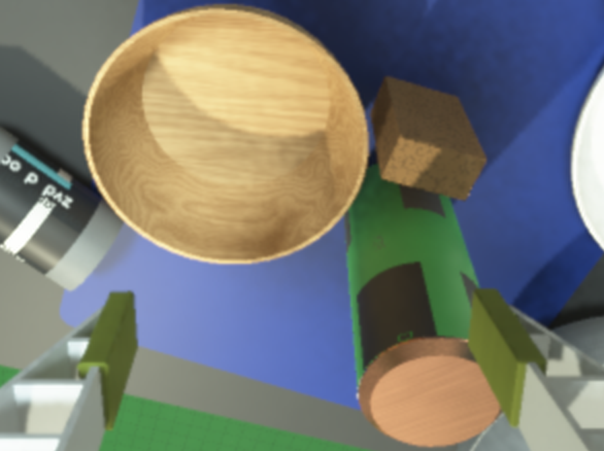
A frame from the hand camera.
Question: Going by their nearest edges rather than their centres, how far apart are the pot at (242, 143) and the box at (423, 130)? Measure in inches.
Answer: around 0.2 in

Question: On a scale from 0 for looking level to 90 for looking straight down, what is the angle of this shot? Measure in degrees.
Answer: around 56°

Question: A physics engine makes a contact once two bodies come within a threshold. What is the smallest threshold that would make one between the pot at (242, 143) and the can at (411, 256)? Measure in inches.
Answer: around 0.4 in

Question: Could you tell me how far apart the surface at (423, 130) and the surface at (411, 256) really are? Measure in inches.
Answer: around 2.0 in

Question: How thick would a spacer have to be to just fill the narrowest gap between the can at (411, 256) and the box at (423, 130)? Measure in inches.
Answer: around 0.6 in

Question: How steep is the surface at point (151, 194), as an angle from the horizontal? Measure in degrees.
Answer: around 74°

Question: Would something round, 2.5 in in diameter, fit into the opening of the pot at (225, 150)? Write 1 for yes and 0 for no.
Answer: 1

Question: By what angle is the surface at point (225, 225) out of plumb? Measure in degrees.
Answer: around 16°

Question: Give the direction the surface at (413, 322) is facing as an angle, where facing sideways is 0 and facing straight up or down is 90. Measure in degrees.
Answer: around 0°

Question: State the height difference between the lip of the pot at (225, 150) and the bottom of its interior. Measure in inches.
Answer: around 1.8 in

